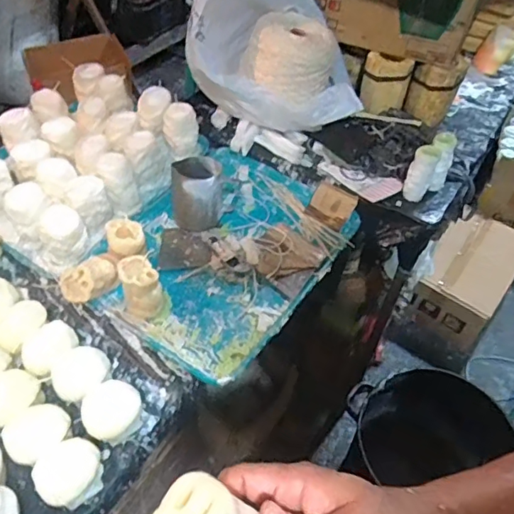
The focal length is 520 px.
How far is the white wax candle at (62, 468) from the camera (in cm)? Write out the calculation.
Edge pixels: (71, 438), (71, 509)
Actual size ≈ 9.1 cm
Size in the image = 509 − 438 = 71 px
Depth = focal length × actual size / size in the image = 520 × 9.1 / 71 = 66.6 cm
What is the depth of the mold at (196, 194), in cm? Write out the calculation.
Edge pixels: (197, 156), (197, 232)
Actual size ≈ 13.7 cm
Size in the image = 232 − 156 = 76 px
Depth = focal length × actual size / size in the image = 520 × 13.7 / 76 = 93.7 cm
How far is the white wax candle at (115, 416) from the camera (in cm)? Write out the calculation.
Edge pixels: (111, 379), (111, 445)
Actual size ≈ 9.1 cm
Size in the image = 445 − 379 = 66 px
Depth = focal length × actual size / size in the image = 520 × 9.1 / 66 = 71.7 cm
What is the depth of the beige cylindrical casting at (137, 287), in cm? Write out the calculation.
Edge pixels: (133, 255), (148, 319)
Actual size ≈ 10.5 cm
Size in the image = √((148 − 133)² + (319 − 255)²) = 66 px
Depth = focal length × actual size / size in the image = 520 × 10.5 / 66 = 82.7 cm
